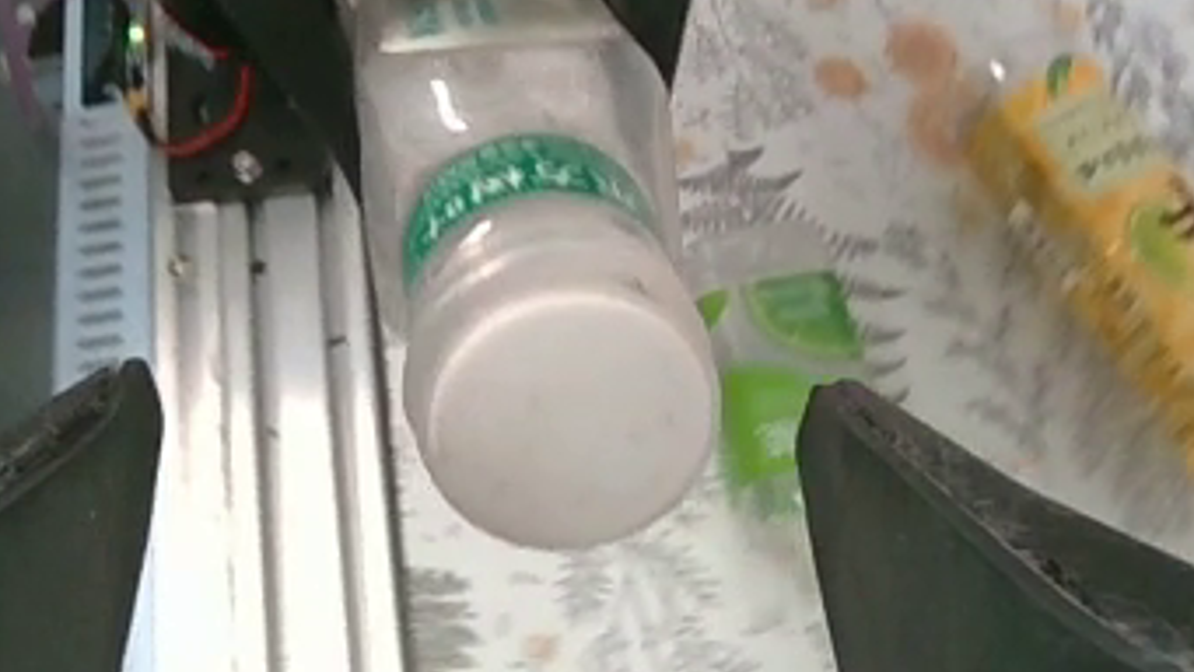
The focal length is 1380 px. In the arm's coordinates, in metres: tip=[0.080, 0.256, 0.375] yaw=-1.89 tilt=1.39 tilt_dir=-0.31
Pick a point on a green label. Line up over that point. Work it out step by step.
Green label: pixel (523, 166)
Going straight down, the gripper lands at: (492, 485)
Offset right in the picture ≈ 0.004 m
Offset up in the picture ≈ 0.053 m
Picture right, in the arm's axes = (cos(yaw), sin(yaw)) = (cos(-1.89), sin(-1.89)) = (-0.314, -0.949)
Picture up, in the arm's axes = (-sin(yaw), cos(yaw)) = (0.949, -0.314)
Move = offset right × picture right + offset up × picture up = 0.004 × (-0.314, -0.949) + 0.053 × (0.949, -0.314) = (0.049, -0.020) m
Goal = tip + move = (0.080, 0.256) + (0.049, -0.020) = (0.129, 0.236) m
Distance to move = √(0.049² + (-0.020)²) = 0.053 m
Lined up to begin with (within 0.02 m)? 0.053 ≥ 0.02, so no
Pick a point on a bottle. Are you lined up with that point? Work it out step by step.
Bottle: pixel (561, 393)
Going straight down, the gripper lands at: (492, 485)
Offset right in the picture ≈ 0.009 m
Offset up in the picture ≈ 0.009 m
Picture right, in the arm's axes = (cos(yaw), sin(yaw)) = (cos(-1.89), sin(-1.89)) = (-0.314, -0.949)
Picture up, in the arm's axes = (-sin(yaw), cos(yaw)) = (0.949, -0.314)
Move = offset right × picture right + offset up × picture up = 0.009 × (-0.314, -0.949) + 0.009 × (0.949, -0.314) = (0.006, -0.011) m
Goal = tip + move = (0.080, 0.256) + (0.006, -0.011) = (0.086, 0.245) m
Distance to move = √(0.006² + (-0.011)²) = 0.013 m
Lined up (within 0.02 m)? 0.013 < 0.02, so yes
